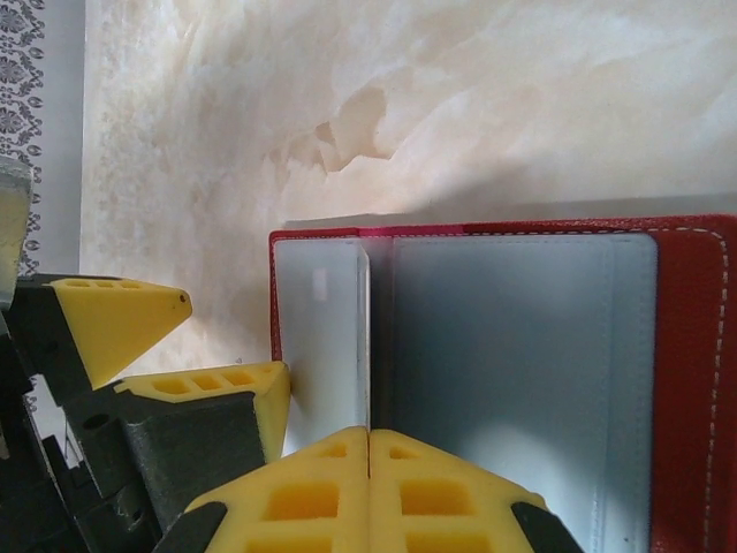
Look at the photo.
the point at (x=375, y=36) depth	15 centimetres
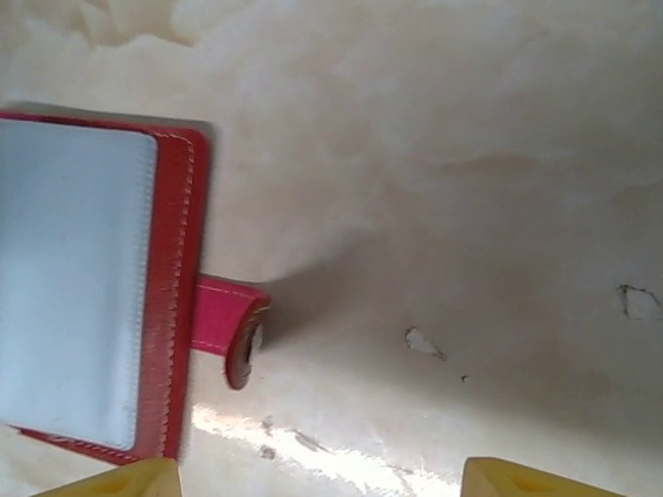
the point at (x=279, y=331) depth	15 centimetres
